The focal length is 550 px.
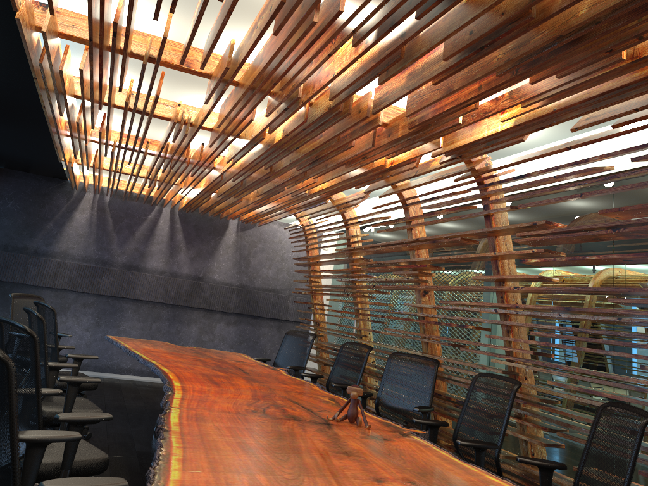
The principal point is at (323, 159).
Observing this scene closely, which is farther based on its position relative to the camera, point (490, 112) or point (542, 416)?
point (542, 416)

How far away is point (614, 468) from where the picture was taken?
297 centimetres

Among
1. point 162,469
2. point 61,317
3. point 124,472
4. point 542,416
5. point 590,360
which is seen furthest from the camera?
point 61,317

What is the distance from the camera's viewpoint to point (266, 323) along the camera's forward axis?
1026cm

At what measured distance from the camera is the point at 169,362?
552 centimetres

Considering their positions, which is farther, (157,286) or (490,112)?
(157,286)

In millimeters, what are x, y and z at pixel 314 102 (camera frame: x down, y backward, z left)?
(-460, -4433, 73)

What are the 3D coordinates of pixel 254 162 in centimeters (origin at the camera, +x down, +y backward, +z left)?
(3, -602, 76)

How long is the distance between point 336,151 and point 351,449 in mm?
2724

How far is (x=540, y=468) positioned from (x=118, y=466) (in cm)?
344

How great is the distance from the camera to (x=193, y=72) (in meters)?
4.19

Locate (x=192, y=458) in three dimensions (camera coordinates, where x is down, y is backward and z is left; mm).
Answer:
(1269, -2357, 558)

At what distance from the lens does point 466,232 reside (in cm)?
496

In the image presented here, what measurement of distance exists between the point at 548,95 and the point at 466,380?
2889 millimetres

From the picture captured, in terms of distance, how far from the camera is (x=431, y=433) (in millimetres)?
4274

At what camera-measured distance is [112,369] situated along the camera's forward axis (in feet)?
30.1

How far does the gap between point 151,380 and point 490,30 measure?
874cm

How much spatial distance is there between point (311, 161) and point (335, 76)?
214 cm

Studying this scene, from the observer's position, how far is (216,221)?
33.8 ft

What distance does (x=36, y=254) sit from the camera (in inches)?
358

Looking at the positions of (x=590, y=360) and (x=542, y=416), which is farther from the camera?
(x=590, y=360)

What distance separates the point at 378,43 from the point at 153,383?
26.3 feet

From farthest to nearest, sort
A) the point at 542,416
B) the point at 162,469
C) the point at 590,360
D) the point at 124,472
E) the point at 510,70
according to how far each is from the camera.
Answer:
the point at 590,360 > the point at 124,472 > the point at 542,416 > the point at 510,70 > the point at 162,469
